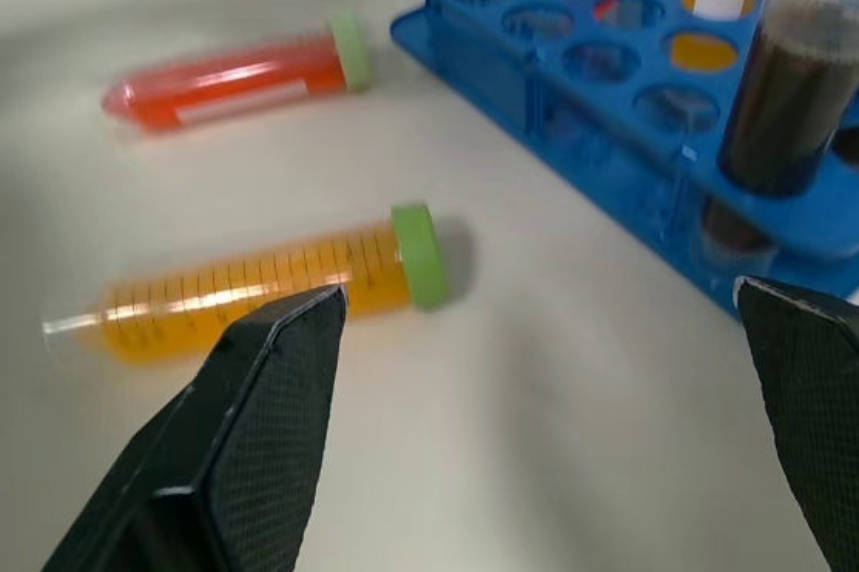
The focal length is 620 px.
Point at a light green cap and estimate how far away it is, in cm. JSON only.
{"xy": [420, 248], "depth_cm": 18.3}
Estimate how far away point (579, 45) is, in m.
0.226
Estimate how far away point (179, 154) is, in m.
0.258
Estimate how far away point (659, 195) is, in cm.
22.8
